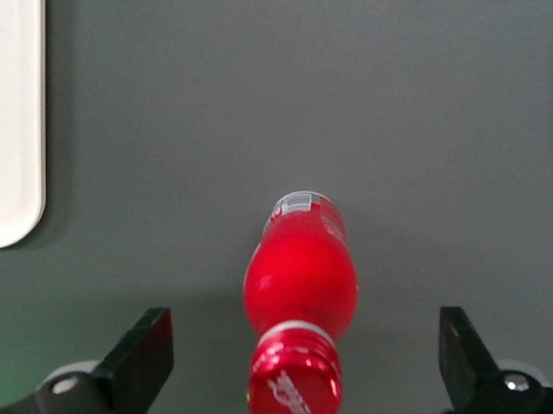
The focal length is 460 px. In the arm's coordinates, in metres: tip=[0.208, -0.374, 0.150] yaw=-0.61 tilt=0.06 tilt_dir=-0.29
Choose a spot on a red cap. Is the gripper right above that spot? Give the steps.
Red cap: pixel (295, 381)
Where the gripper would land: (300, 315)
Gap right in the image ~ -0.001 m
Gap up in the image ~ -0.012 m
Image right, in the arm's axes = (cos(yaw), sin(yaw)) = (cos(-0.61), sin(-0.61)) = (0.820, -0.573)
Image up, in the arm's axes = (-sin(yaw), cos(yaw)) = (0.573, 0.820)
Move = gap right * image right + gap up * image up = -0.001 * (0.820, -0.573) + (-0.012) * (0.573, 0.820) = (-0.008, -0.009) m
New position = tip + move = (0.208, -0.374) + (-0.008, -0.009) = (0.200, -0.383) m
Length of the move = sqrt((-0.008)**2 + (-0.009)**2) = 0.012 m
Lined up (within 0.02 m)? 0.012 < 0.02, so yes
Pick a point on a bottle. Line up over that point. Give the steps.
Bottle: pixel (301, 279)
Where the gripper would land: (300, 315)
Gap right in the image ~ 0.000 m
Gap up in the image ~ 0.003 m
Image right, in the arm's axes = (cos(yaw), sin(yaw)) = (cos(-0.61), sin(-0.61)) = (0.820, -0.573)
Image up, in the arm's axes = (-sin(yaw), cos(yaw)) = (0.573, 0.820)
Move = gap right * image right + gap up * image up = 0.000 * (0.820, -0.573) + 0.003 * (0.573, 0.820) = (0.002, 0.002) m
New position = tip + move = (0.208, -0.374) + (0.002, 0.002) = (0.210, -0.372) m
Length of the move = sqrt(0.002**2 + 0.002**2) = 0.003 m
Lined up before the move (within 0.02 m)? 0.003 < 0.02, so yes
